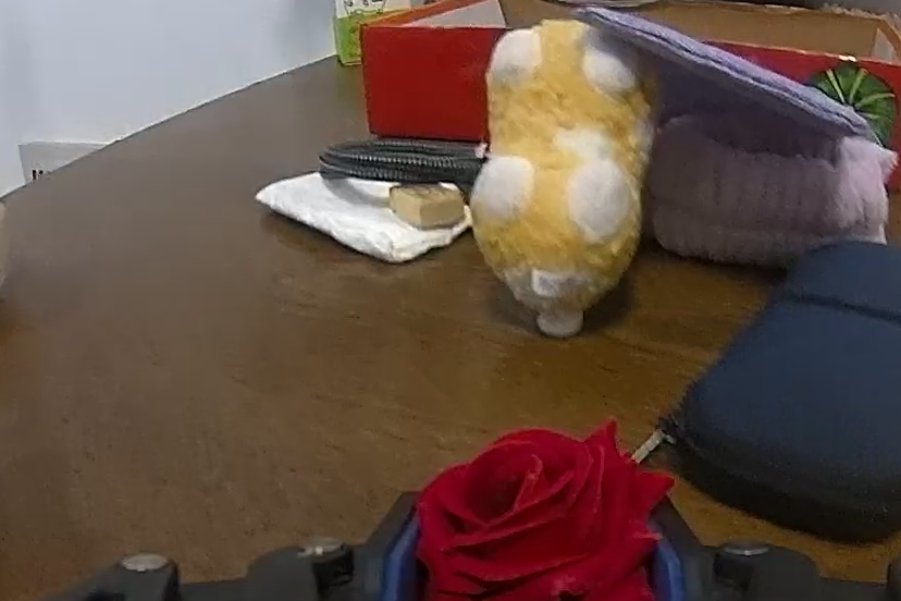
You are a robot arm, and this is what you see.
Looking at the yellow plush toy at <570, 102>, how wide is it in millimetres?

51 millimetres

What's the physical length of the yellow plush toy at <570, 102> in millimetres?

106 millimetres

Tell me the distance from the viewpoint to the yellow plush toy at <570, 102>. Use millimetres.

258 millimetres

camera to the red cardboard box at <424, 58> distance pls
Use millimetres.

467 millimetres

